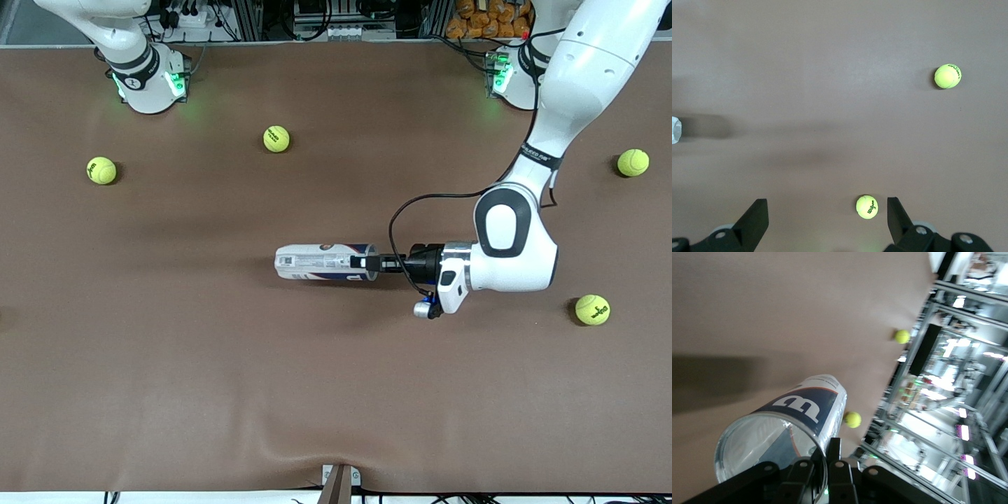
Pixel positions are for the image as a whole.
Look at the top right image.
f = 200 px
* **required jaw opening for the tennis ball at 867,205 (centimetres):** 7
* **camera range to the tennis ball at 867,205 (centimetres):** 61
